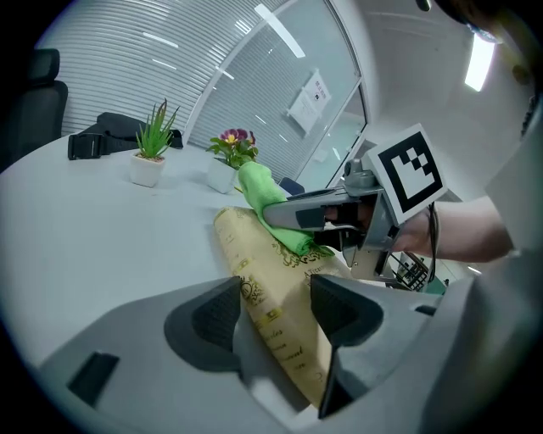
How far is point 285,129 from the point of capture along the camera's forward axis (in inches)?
34.94

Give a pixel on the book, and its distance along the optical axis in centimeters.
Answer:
(255, 255), 11.2 centimeters

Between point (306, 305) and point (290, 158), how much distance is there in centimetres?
120.4

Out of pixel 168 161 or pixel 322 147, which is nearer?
pixel 168 161

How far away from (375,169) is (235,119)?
83.9 centimetres

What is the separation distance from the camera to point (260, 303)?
98mm

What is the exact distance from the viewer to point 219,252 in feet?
0.472

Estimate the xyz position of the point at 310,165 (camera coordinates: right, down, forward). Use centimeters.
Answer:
(43.7, -60.1, 145.9)

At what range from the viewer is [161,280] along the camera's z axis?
0.079m

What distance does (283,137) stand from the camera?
3.055ft

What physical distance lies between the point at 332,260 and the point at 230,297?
119mm

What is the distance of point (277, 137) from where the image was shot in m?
0.898

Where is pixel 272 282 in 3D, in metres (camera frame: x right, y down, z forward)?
(-0.001, 0.059, 0.105)

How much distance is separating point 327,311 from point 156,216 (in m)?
0.199

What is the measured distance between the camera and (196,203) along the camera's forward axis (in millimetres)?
199

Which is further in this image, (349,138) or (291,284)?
(349,138)

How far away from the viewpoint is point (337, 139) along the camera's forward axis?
1.478 metres

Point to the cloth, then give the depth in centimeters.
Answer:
(260,187), 15.6 centimeters

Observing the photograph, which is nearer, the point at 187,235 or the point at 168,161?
the point at 187,235
